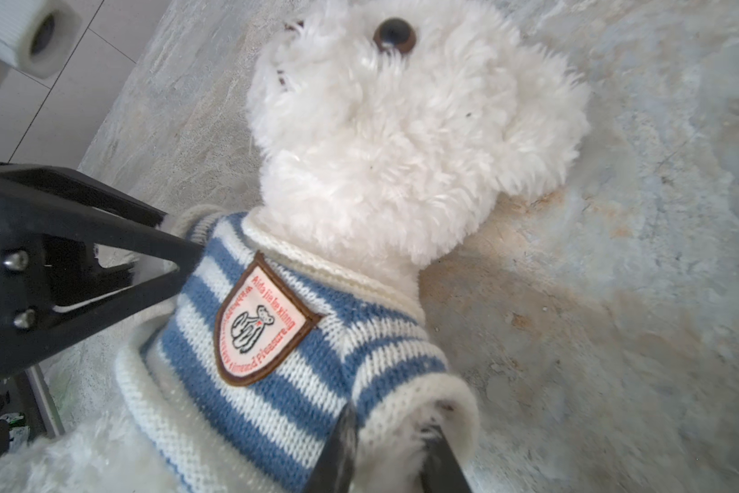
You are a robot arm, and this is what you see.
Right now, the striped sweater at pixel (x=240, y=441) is 0.04 m from the gripper tips.
